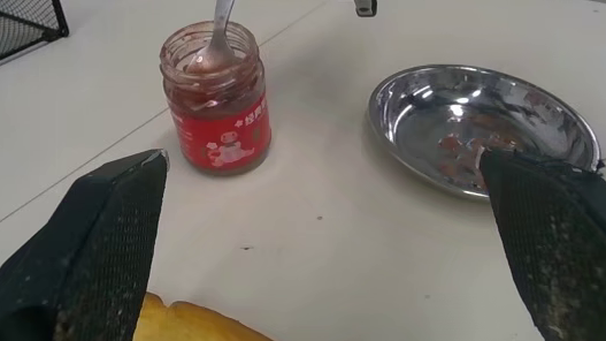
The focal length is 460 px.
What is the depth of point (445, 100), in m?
0.328
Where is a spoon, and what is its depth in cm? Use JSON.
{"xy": [221, 17], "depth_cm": 25.3}
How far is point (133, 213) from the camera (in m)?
0.080
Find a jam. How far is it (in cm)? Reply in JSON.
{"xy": [215, 106], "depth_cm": 24.7}
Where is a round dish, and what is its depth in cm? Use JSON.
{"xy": [482, 126], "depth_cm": 31.4}
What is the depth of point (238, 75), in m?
0.244
